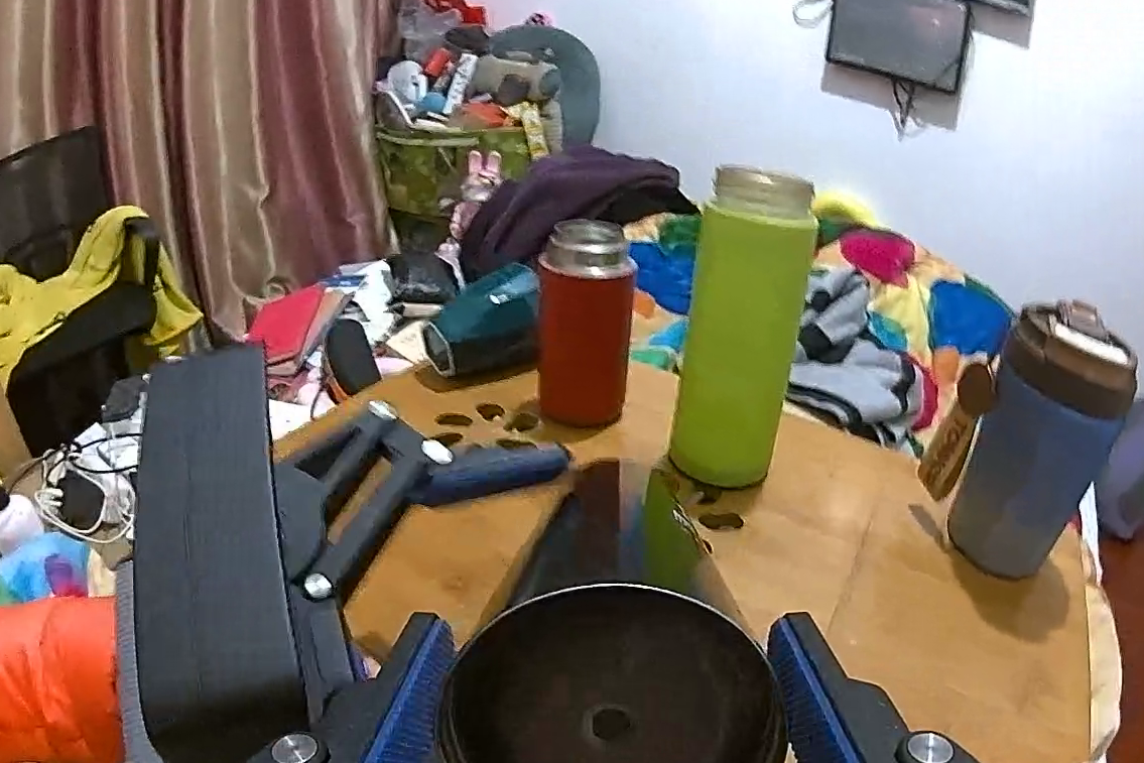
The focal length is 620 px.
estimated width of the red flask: 5.7 centimeters
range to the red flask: 35.5 centimeters
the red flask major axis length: 13.3 centimeters
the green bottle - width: 5.9 centimeters
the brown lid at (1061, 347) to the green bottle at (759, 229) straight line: 16.4 centimeters
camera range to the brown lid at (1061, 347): 23.8 centimeters
